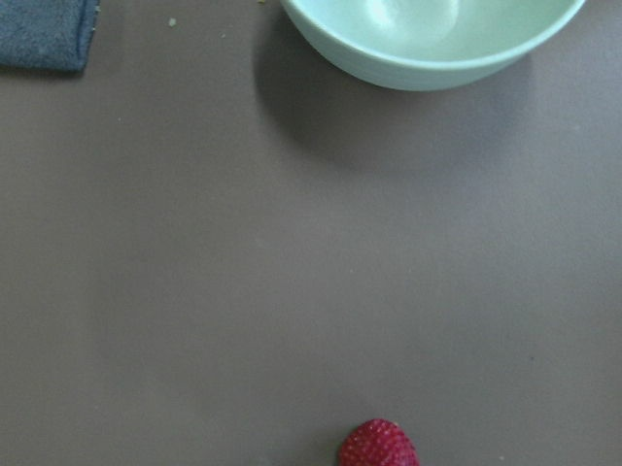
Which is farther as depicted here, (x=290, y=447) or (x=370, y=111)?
(x=370, y=111)

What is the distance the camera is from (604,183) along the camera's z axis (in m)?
0.209

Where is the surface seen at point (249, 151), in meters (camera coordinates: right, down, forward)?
(-0.030, -0.038, 0.212)

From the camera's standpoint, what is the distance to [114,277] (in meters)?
0.202

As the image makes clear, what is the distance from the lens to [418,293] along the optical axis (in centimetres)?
20.1

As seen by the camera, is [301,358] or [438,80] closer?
[438,80]

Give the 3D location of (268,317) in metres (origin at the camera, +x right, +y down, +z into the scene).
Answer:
(-0.019, 0.038, 0.199)

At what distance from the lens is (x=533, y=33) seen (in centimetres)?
17.3

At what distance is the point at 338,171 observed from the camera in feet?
0.690

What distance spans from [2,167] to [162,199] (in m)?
0.078

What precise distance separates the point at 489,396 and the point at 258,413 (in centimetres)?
10.0

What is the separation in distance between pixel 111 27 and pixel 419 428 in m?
0.238

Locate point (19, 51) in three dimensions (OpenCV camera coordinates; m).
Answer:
(-0.135, -0.083, 0.207)

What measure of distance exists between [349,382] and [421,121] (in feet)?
0.410

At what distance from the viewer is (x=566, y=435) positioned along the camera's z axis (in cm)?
19.1

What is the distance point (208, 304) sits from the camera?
0.200 metres

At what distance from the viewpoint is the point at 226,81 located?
218 mm

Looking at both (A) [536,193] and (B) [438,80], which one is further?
(A) [536,193]

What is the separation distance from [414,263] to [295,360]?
0.068 m

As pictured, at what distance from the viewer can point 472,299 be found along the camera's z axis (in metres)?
0.201

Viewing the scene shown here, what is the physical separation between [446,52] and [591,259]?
0.118 m
